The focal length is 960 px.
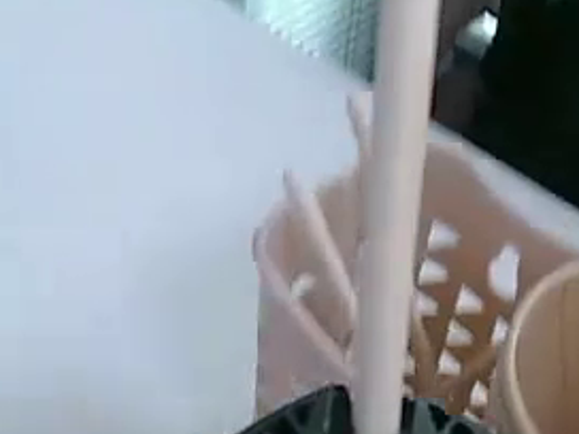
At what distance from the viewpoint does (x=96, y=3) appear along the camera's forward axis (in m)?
0.59

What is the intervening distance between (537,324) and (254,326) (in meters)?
0.22

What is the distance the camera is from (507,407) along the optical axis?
0.706 ft

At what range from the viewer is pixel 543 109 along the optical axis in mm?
778

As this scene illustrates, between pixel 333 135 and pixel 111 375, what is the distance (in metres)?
0.19

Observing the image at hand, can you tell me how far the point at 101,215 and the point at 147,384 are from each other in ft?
0.33

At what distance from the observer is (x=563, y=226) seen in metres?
0.50

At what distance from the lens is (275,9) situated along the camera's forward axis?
1.20 m

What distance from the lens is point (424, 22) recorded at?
0.384 feet

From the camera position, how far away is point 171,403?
404 millimetres

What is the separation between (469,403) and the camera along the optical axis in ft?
0.99

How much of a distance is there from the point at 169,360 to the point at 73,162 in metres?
0.13

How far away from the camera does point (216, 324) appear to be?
433 mm

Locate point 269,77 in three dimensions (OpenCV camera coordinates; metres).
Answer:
(-0.011, -0.079, 0.555)

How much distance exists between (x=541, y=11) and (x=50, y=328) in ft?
1.51

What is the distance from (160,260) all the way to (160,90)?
0.12 m

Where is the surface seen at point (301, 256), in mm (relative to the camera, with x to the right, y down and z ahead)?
(3, 11, 270)

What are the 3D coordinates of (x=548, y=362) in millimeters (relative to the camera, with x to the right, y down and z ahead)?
(68, 39, 246)
